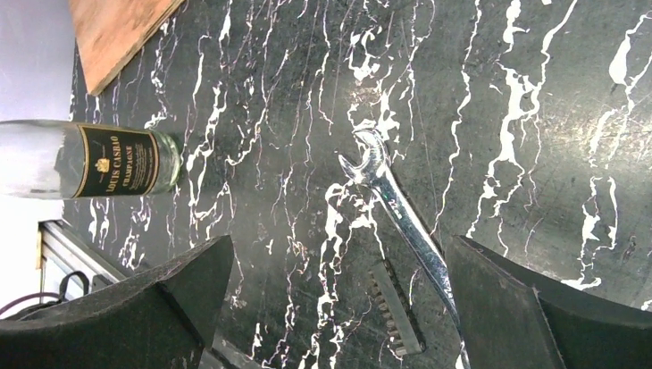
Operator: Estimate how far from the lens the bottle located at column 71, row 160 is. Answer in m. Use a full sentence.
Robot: The distance between the lens and the bottle located at column 71, row 160 is 0.395 m.
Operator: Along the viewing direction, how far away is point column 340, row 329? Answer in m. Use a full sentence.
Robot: Along the camera's viewing axis, point column 340, row 329 is 0.351 m out.
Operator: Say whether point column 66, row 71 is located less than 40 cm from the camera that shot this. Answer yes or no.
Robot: No.
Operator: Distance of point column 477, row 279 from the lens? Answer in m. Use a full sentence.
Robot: The depth of point column 477, row 279 is 0.111 m.
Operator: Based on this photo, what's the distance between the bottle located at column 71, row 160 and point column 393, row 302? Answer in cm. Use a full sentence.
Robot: Point column 393, row 302 lies at a distance from the bottle located at column 71, row 160 of about 34.1 cm.
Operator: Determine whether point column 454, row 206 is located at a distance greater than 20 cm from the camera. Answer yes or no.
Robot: Yes.
